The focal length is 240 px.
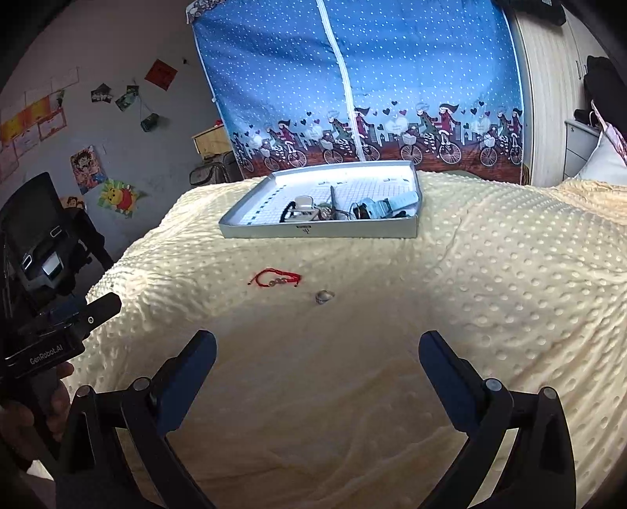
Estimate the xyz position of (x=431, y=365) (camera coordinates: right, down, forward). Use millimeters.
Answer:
(49, 43, 87)

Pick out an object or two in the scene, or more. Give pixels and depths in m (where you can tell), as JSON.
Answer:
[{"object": "light blue strap", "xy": [386, 206], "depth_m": 0.329}, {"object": "red string bracelet", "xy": [275, 277]}, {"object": "shallow metal tray", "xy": [317, 231], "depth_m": 0.357}, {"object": "blue curtain", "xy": [372, 78], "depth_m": 0.742}, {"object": "silver ring", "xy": [323, 296]}]

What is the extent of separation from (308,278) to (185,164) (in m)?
2.586

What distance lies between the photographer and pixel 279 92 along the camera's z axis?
3.026 ft

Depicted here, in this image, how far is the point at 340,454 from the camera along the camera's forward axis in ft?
0.415

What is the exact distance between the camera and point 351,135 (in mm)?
939

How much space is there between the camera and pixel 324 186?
1.676ft

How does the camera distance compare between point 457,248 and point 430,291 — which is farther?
point 457,248

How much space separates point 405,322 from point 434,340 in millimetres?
130

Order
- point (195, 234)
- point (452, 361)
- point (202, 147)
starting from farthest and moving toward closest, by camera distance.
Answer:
point (202, 147) > point (195, 234) > point (452, 361)

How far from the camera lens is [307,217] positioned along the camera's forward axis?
1.198 feet

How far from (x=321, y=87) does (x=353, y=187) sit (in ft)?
2.355

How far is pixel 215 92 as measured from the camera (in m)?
1.036

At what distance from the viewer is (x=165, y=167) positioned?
1.958 meters

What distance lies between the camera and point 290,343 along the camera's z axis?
221mm

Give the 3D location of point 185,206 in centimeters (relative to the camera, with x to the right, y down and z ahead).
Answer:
(-42.8, -19.2, 69.6)

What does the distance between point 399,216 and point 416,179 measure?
10.1 cm

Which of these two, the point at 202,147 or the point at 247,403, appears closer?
the point at 247,403
